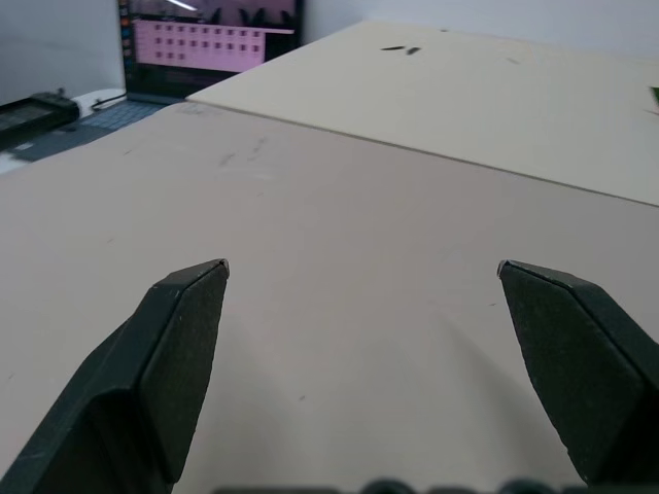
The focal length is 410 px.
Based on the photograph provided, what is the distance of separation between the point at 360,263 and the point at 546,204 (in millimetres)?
125

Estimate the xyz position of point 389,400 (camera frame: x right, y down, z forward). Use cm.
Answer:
(1.9, 4.7, 12.5)

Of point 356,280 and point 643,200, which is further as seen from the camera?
point 643,200

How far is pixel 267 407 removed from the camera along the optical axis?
0.394 ft

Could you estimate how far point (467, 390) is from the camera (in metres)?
0.128

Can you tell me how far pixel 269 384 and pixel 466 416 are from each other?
6.0 centimetres

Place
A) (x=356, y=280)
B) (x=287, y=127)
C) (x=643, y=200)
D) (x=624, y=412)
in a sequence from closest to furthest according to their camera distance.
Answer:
(x=624, y=412) < (x=356, y=280) < (x=643, y=200) < (x=287, y=127)

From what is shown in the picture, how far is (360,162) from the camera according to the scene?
0.266 m

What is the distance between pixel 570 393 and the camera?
7.4 centimetres

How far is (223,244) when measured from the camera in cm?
18.7

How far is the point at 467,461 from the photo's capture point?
0.109 metres

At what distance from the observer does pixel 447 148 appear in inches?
11.38

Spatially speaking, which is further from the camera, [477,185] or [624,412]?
[477,185]

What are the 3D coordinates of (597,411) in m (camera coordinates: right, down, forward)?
(0.044, 0.027, 0.067)

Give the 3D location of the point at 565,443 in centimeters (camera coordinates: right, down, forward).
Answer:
(4.4, 3.6, 7.5)

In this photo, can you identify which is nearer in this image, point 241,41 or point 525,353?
point 525,353

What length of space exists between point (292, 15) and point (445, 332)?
2.144ft

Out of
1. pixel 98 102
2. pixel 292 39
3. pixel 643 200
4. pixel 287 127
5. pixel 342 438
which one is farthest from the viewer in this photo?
pixel 98 102

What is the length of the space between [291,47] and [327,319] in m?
0.631

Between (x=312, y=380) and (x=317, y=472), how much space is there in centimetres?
2.9

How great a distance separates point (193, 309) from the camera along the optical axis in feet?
0.256

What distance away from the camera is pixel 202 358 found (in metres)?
0.083
